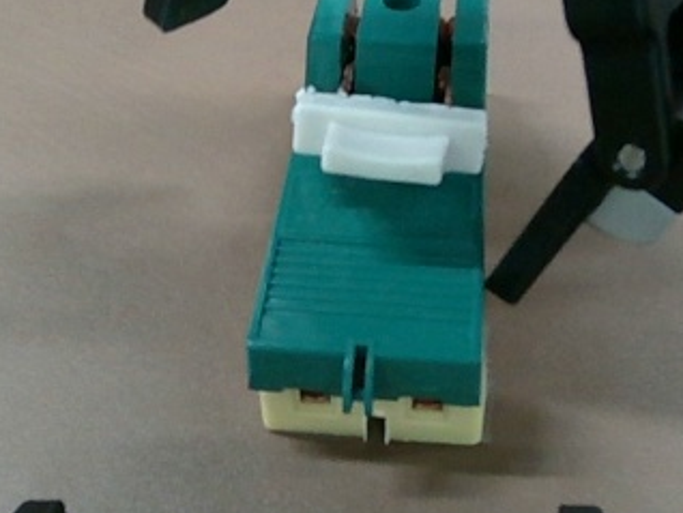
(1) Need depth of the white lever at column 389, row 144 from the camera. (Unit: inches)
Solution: Approximately 6.2 inches.
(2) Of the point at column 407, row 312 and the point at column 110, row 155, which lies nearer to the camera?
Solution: That's the point at column 407, row 312.
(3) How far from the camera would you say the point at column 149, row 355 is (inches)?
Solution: I'd estimate 7.3 inches.
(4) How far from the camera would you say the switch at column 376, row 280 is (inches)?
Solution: Looks like 6.2 inches.
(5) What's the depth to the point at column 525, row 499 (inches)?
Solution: That's 6.3 inches.
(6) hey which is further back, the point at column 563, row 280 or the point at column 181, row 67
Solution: The point at column 181, row 67 is deeper.
